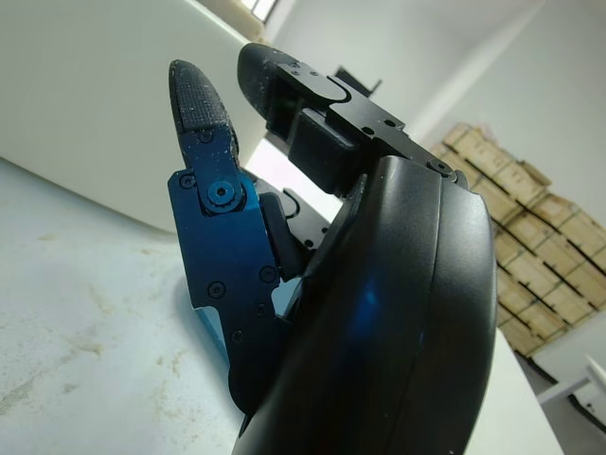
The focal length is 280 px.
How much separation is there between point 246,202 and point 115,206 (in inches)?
7.84

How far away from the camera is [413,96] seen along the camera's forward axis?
318.1cm

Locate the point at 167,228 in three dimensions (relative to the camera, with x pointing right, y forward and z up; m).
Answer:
(-0.108, 0.244, -0.005)

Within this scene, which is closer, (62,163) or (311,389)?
(311,389)

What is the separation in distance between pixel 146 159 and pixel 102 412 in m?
0.157

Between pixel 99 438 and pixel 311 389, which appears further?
pixel 99 438

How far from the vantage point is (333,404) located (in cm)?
4.8

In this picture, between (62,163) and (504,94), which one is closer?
(62,163)

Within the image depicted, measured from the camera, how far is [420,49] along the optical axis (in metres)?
3.050

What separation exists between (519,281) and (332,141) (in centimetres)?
358.7

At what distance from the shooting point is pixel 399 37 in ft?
10.158

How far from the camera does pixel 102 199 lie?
0.222 m

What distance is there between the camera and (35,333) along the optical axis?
0.475 feet

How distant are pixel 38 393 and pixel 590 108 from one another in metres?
3.836

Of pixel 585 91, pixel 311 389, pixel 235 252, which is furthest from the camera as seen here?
pixel 585 91

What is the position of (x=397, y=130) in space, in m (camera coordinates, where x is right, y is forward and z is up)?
(0.034, 0.093, 0.030)

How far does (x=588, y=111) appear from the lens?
2490mm

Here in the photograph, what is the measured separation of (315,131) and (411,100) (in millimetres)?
3637

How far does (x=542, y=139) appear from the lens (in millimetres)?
2639

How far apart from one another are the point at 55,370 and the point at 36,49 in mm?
179

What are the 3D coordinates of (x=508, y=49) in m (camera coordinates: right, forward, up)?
(2.030, 2.622, 1.623)

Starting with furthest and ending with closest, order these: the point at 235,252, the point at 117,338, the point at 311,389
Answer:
1. the point at 117,338
2. the point at 235,252
3. the point at 311,389

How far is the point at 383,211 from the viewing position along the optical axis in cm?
6.0
